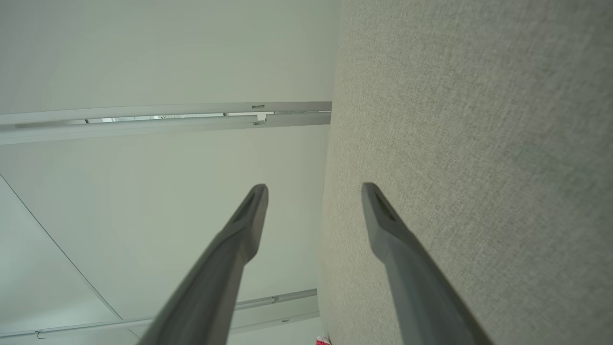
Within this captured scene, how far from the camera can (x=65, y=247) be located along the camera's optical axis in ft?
2.269

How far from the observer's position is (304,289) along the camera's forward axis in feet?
3.753

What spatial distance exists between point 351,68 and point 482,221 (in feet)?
0.746

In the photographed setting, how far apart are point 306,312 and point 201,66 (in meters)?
1.174

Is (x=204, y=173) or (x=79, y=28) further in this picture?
(x=204, y=173)

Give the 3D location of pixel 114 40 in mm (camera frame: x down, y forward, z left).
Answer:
(-284, 493, 416)

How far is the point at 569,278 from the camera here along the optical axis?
3.75 inches

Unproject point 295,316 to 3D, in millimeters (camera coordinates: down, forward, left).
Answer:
(729, 1181, 57)

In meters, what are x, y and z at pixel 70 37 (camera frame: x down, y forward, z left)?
(-0.282, 0.471, 0.499)

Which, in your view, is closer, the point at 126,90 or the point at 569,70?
the point at 569,70

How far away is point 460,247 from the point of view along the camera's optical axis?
0.147 meters

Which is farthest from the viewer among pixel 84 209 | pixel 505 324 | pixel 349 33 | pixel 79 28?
pixel 84 209

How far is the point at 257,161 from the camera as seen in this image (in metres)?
0.721

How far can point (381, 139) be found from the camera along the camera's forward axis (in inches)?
8.92

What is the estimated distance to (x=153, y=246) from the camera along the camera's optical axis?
2.521 feet

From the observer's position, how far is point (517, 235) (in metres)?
0.114

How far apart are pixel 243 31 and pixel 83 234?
744mm

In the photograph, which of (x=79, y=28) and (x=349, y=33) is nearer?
(x=349, y=33)

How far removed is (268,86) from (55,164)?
0.574 m

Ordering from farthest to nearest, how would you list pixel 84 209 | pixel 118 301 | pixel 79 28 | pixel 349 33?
pixel 118 301 → pixel 84 209 → pixel 79 28 → pixel 349 33

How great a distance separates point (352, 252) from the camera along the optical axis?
0.322 m

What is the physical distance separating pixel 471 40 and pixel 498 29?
0.051 ft

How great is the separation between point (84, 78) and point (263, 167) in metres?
0.474
